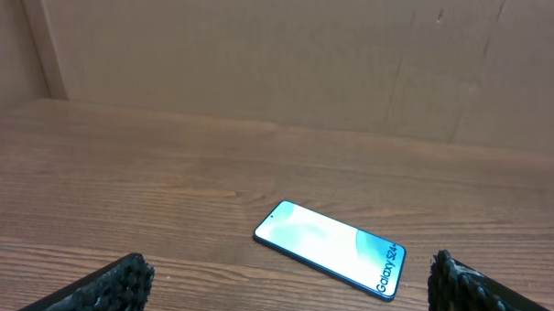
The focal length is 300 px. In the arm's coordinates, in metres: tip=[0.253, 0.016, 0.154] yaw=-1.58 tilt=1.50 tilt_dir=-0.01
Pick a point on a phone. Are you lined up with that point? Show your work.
Phone: pixel (361, 259)
Where the gripper would land if lowered vertically: below the image
Error right in the image ≈ 0.089 m
Error up in the image ≈ 0.155 m
Image right, in the arm's axes = (cos(yaw), sin(yaw)) = (cos(-1.58), sin(-1.58)) = (-0.009, -1.000)
Image up, in the arm's axes = (-sin(yaw), cos(yaw)) = (1.000, -0.009)
Move = error right · image right + error up · image up = 0.089 · (-0.009, -1.000) + 0.155 · (1.000, -0.009) = (0.154, -0.090) m
Target = tip + move = (0.253, 0.016) + (0.154, -0.090) = (0.407, -0.074) m
Distance to move = √(0.154² + (-0.090)²) = 0.178 m
Lined up (within 0.02 m)? 0.178 ≥ 0.02, so no
